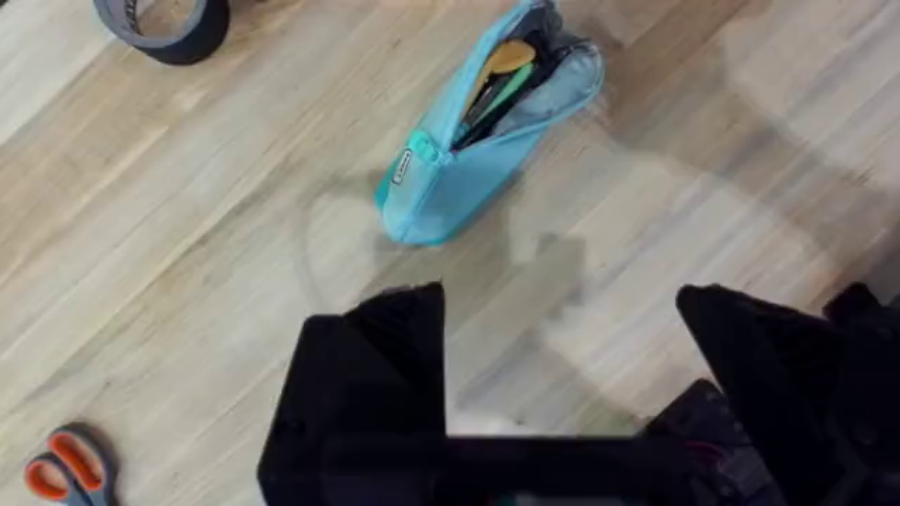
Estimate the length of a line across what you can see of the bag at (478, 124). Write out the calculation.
True size ≈ 23.5 cm
Edges: (382, 221), (570, 33)
Size in pixels = √((570 − 382)² + (221 − 33)²) = 266 px
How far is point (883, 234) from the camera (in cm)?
50.2
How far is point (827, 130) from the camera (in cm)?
49.2
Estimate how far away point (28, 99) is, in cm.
46.7
